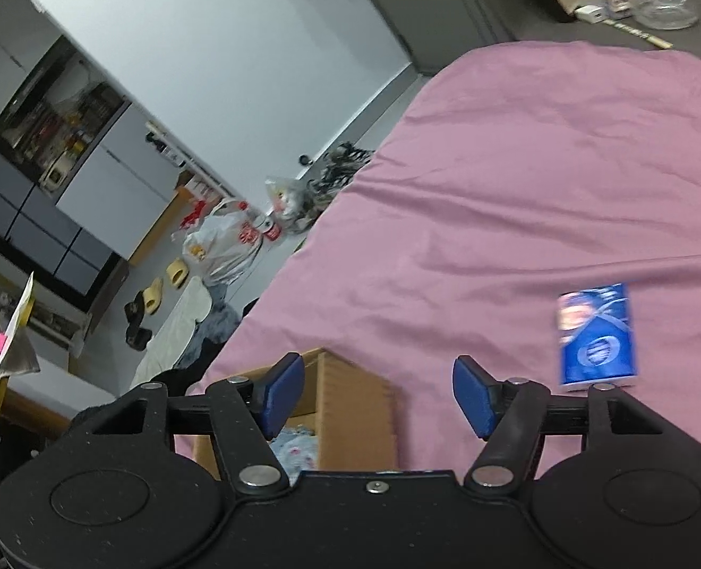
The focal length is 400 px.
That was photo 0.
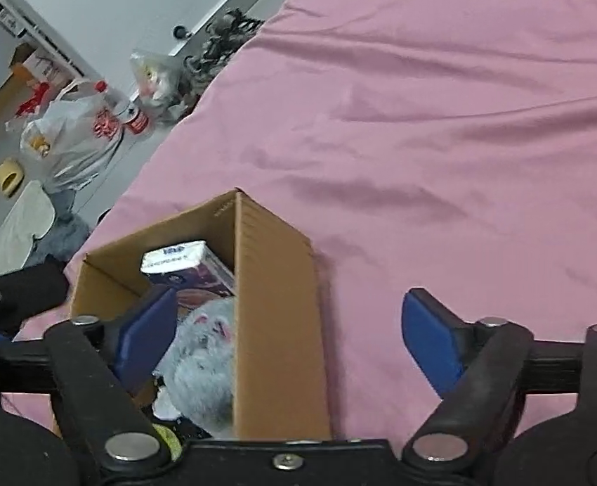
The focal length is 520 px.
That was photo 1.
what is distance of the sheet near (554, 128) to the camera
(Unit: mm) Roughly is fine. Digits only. 315
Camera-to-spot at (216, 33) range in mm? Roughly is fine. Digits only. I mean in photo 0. 1062
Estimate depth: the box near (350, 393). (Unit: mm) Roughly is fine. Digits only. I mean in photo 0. 272
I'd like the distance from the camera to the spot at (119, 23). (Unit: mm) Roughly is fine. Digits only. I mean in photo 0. 878
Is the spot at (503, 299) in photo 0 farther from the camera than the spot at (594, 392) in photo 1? yes
